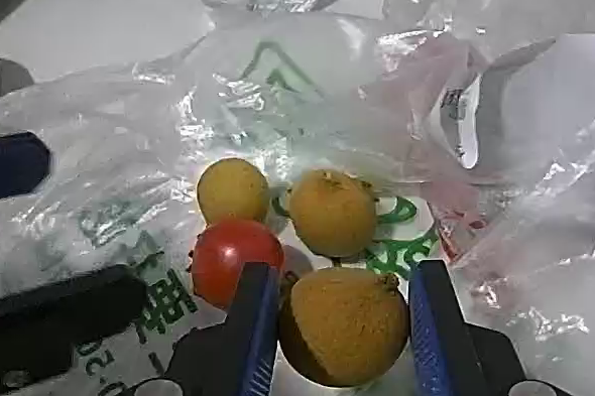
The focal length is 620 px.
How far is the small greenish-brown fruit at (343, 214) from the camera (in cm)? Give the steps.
Actual span ≈ 2.5 cm
Endpoints: (289, 214), (375, 214)
Apparent span = 375 − 289 = 86 px
Distance = focal length × actual span ÷ apparent span = 620 × 2.5 ÷ 86 = 18.0 cm
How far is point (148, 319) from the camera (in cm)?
18.3
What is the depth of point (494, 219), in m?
0.151
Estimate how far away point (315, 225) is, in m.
0.178
